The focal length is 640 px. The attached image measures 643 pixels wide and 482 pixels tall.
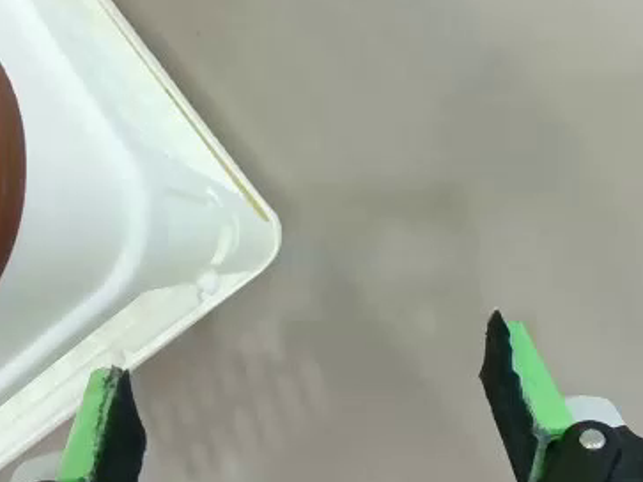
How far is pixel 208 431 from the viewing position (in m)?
0.252

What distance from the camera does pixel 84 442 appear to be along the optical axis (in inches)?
4.38

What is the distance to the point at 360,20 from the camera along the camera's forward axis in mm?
251

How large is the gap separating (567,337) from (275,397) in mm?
118

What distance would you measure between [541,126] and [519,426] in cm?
16.0

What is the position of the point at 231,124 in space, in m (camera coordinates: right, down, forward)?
(-0.036, -0.046, 0.253)

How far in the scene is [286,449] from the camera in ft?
0.820

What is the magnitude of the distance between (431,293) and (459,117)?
7.0 cm

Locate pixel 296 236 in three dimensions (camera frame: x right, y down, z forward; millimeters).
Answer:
(-10, -2, 251)

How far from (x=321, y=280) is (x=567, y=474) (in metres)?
0.166

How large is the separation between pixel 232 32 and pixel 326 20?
0.039m

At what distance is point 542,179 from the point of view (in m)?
0.245

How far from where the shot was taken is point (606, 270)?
0.796 ft

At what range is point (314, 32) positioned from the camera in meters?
0.252

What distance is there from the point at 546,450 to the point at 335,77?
0.182 metres

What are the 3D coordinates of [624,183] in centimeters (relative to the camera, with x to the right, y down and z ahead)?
(12.4, -2.1, 24.2)

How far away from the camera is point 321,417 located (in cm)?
24.9

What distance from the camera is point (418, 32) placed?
249 millimetres
